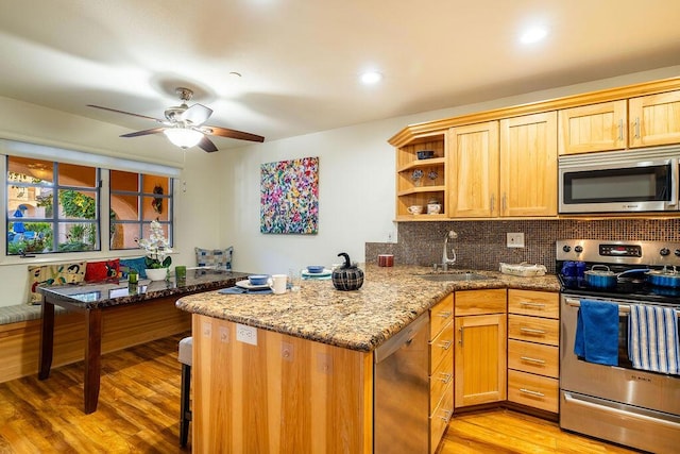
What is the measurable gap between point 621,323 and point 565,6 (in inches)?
69.2

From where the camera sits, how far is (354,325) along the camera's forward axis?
1.17m

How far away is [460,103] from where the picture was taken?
2.98 m

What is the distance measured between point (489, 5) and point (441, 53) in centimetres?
47

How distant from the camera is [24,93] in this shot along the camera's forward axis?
2789mm

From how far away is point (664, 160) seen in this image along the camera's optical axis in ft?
6.67

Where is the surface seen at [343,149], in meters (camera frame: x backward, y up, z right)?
(-3.68, 0.87, 0.04)

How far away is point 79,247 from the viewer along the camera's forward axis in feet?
11.5

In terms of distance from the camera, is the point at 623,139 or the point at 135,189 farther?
the point at 135,189

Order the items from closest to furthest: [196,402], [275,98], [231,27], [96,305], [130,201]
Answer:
[196,402] → [231,27] → [96,305] → [275,98] → [130,201]

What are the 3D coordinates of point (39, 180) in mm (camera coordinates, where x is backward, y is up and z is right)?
(-3232, 460, -2951)

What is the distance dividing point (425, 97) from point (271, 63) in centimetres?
134

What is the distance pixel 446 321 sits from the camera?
203 centimetres

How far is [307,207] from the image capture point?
3930 millimetres

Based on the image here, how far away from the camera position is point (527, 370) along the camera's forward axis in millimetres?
2199

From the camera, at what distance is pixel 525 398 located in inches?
87.0

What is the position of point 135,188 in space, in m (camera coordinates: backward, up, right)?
(-3.96, 0.46, -2.47)

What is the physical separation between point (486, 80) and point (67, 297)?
3445mm

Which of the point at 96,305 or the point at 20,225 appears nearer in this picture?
the point at 96,305

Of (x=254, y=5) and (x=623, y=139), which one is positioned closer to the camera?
(x=254, y=5)

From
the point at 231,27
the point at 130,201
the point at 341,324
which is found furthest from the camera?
the point at 130,201

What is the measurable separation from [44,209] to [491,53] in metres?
4.19

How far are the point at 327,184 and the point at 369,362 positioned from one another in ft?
9.46
